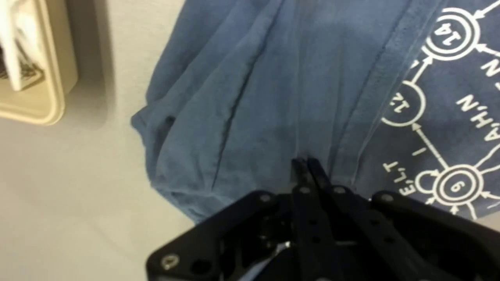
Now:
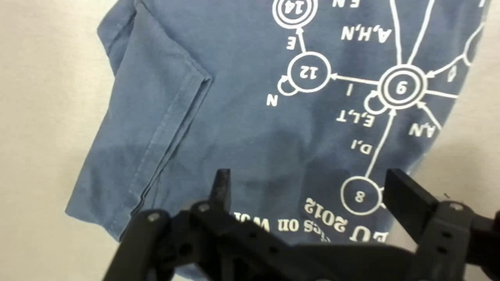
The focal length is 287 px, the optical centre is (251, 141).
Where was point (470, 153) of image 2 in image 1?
out of view
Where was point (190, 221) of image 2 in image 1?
on the gripper
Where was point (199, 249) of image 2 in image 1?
on the gripper
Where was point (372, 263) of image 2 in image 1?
on the gripper
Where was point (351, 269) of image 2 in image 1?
on the gripper
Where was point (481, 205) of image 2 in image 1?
out of view
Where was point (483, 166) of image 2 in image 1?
out of view
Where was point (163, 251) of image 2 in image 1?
on the gripper
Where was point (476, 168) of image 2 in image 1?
out of view
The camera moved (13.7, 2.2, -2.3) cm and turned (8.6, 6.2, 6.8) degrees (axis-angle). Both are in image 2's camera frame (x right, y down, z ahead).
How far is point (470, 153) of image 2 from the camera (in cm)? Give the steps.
Same point in image 1: out of view, so can't triangulate
Estimated depth ≈ 23.1 cm
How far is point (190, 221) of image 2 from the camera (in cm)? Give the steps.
Same point in image 1: it moves with the camera, so can't triangulate
Estimated depth ≈ 11.2 cm
